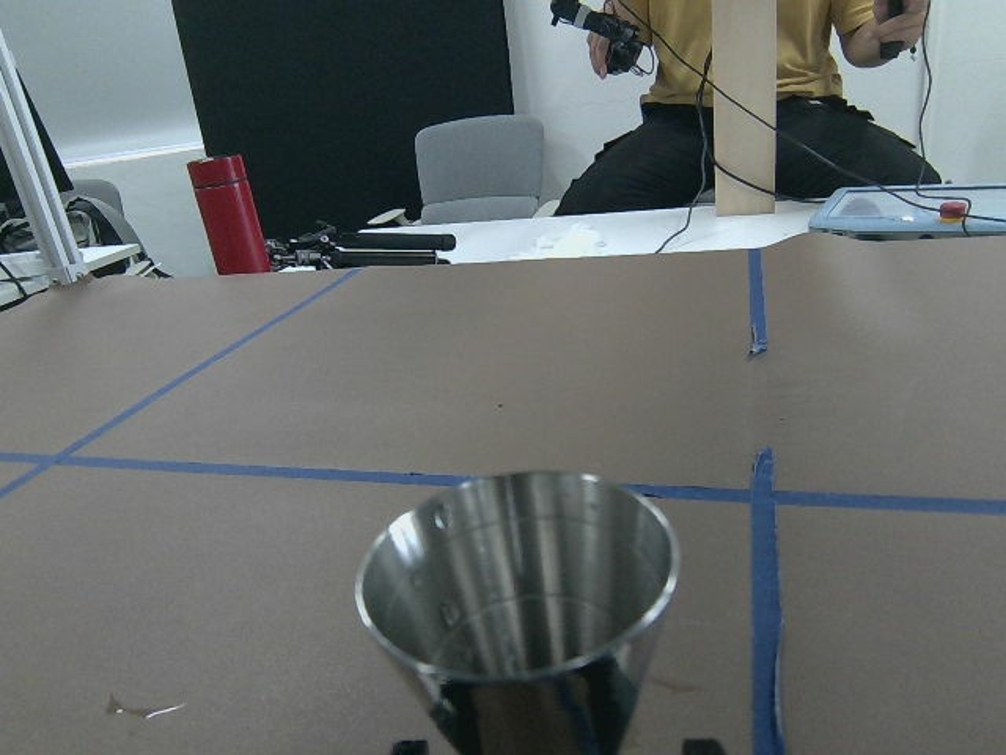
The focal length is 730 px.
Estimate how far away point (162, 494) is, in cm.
38.5
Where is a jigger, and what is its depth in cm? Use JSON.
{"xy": [514, 596], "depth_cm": 13.1}
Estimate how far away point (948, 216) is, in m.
0.91
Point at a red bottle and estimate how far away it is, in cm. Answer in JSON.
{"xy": [222, 184], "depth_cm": 85.4}
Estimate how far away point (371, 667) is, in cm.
25.3
